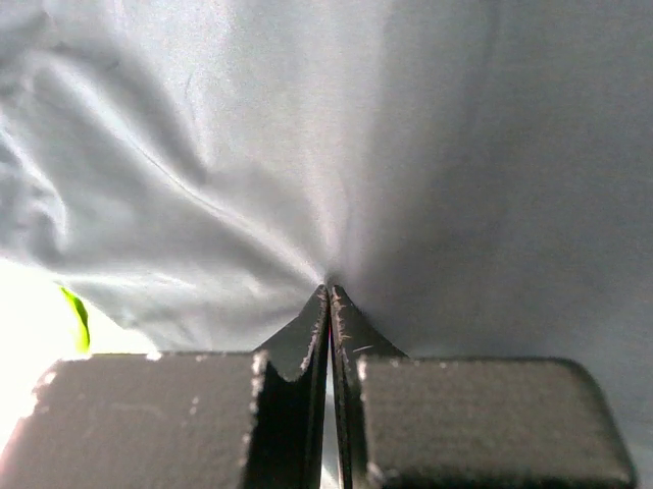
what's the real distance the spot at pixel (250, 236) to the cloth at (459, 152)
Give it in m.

0.10 m

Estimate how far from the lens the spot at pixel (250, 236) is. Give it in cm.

18 cm

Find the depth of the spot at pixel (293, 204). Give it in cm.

16 cm

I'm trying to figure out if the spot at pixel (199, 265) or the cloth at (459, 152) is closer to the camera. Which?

the cloth at (459, 152)

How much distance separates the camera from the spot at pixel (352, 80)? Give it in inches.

5 in

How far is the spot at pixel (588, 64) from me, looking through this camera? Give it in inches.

4 in

